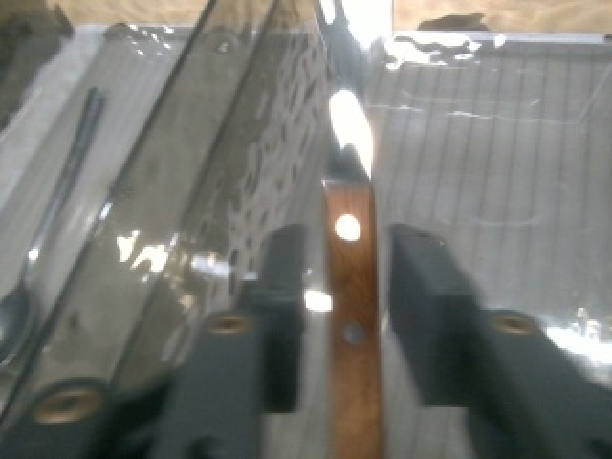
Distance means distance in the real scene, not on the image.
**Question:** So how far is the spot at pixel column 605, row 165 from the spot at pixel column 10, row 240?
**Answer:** About 31 cm

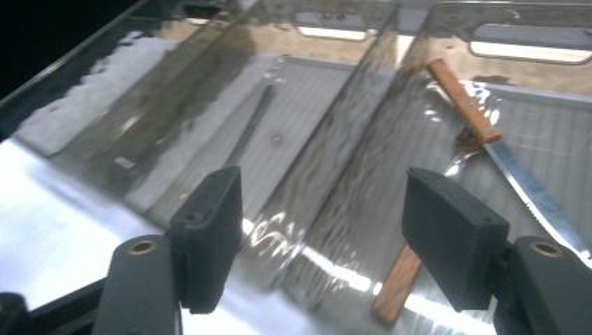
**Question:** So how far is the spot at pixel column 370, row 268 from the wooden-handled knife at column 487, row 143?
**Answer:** About 14 cm

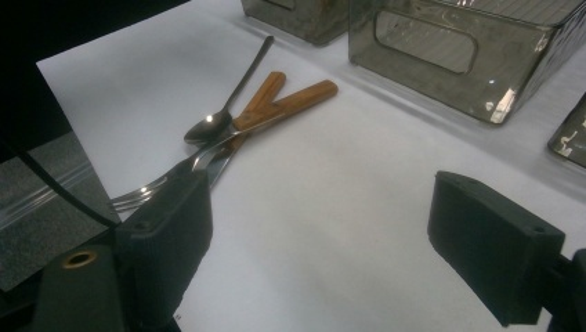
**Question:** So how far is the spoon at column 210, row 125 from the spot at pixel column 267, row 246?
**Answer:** About 12 cm

